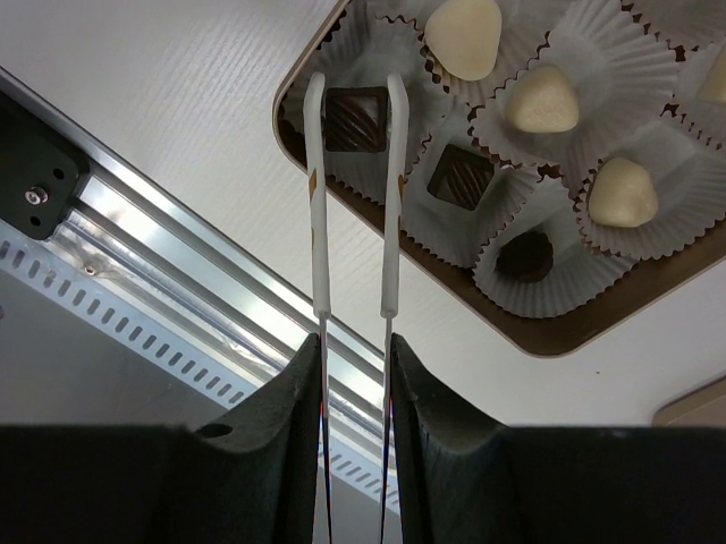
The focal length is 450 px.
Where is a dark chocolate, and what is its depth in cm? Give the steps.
Location: (356, 112)
Edges: (356, 88), (356, 151)
Size in the image = 151 - 88 = 63 px
Physical size: about 2.4 cm
Depth = focal length * physical size / size in the image = 450 * 2.4 / 63 = 17.1 cm
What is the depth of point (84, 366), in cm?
34.6
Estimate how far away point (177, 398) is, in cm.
35.6
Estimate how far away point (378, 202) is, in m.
0.221
